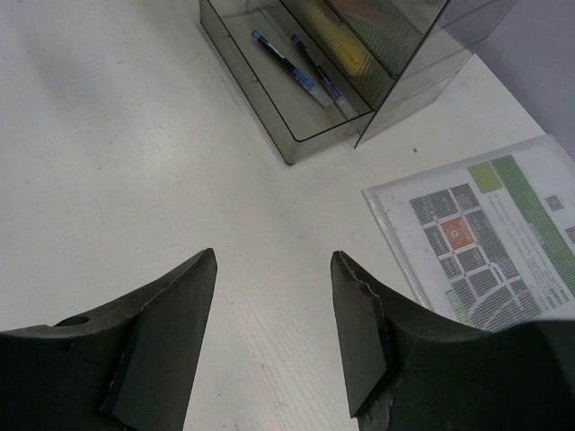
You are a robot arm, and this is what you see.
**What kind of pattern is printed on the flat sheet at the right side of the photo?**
A map-like layout of blocks

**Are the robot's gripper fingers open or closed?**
The gripper fingers are open, with a gap between them.

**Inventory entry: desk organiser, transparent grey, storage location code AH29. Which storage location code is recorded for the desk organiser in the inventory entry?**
AH29

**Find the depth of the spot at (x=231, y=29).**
The spot at (x=231, y=29) sits about 46.7 centimeters away.

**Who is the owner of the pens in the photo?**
The photo does not indicate who owns the pens.

